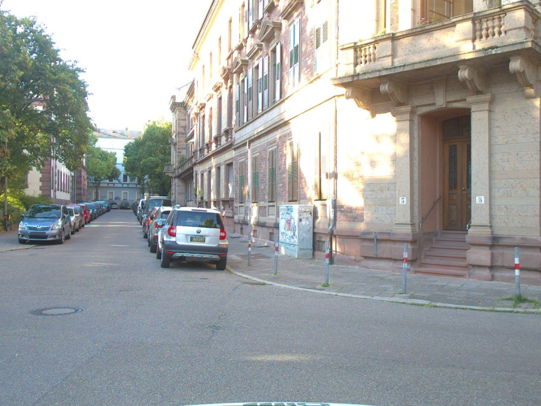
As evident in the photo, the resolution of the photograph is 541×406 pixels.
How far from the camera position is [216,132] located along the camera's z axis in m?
35.0

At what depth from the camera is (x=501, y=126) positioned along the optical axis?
12388 mm

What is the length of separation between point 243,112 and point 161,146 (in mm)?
49318

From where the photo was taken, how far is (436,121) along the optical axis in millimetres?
14732

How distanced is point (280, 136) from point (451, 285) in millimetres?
10809

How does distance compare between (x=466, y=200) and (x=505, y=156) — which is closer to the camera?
(x=505, y=156)

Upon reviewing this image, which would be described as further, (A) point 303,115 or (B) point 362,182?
(A) point 303,115

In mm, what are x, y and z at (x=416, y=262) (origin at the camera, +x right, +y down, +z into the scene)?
(3695, 1441, 13907)

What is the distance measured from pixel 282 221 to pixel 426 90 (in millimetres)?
6889

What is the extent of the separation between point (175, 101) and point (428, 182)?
54.9 meters

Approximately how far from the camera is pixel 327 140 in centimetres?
1627

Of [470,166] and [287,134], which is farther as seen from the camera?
[287,134]

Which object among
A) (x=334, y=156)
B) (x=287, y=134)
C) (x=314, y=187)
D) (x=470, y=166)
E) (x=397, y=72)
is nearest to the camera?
(x=397, y=72)

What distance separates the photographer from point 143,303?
8.82 metres

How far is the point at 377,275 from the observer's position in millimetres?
13225

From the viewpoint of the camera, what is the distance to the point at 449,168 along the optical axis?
14.8m

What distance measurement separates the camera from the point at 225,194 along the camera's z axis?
31942mm

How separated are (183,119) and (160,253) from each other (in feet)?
154

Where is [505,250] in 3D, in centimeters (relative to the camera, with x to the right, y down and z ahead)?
(524, 100, 1230)

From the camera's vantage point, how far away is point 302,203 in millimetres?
18587

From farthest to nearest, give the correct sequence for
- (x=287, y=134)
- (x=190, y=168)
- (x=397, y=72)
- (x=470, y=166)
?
1. (x=190, y=168)
2. (x=287, y=134)
3. (x=470, y=166)
4. (x=397, y=72)

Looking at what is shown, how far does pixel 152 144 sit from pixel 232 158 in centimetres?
4824

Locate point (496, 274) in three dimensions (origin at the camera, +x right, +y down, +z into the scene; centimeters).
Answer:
(507, 152, 1238)
